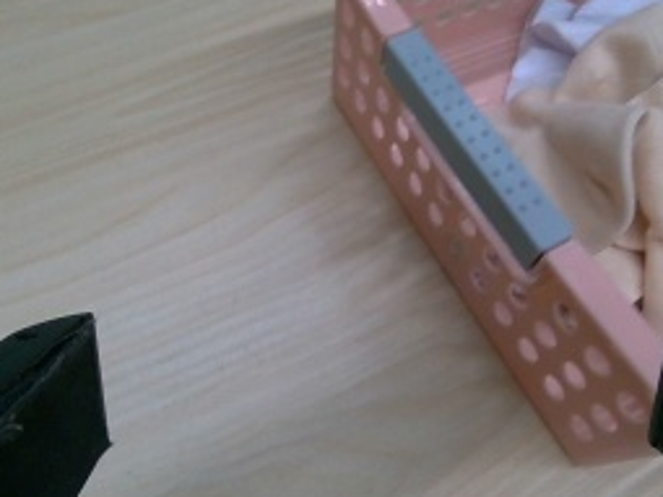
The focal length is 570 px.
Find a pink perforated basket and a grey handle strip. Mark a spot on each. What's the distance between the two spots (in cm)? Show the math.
Pink perforated basket: at (570, 336), depth ~ 16.7 cm
Grey handle strip: at (534, 227), depth ~ 14.2 cm
Gap in the image plane ~ 3.5 cm
Depth gap = 16.7 - 14.2 = 2.5 cm
Straight-line distance = sqrt(gap in the image plane**2 + depth gap**2) = sqrt(3.5**2 + 2.5**2) = 4.3 cm
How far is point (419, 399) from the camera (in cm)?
20.9
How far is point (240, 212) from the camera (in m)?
0.236
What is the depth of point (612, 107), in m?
0.179
